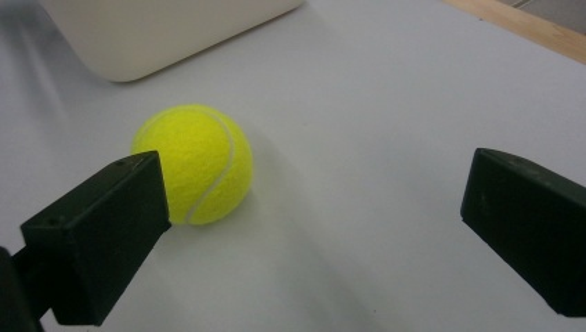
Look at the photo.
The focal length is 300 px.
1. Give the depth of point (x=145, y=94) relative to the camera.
0.258 meters
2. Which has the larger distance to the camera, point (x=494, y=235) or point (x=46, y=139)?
point (x=46, y=139)
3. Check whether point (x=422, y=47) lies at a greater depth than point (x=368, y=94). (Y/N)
Y
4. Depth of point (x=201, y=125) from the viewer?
0.152 meters
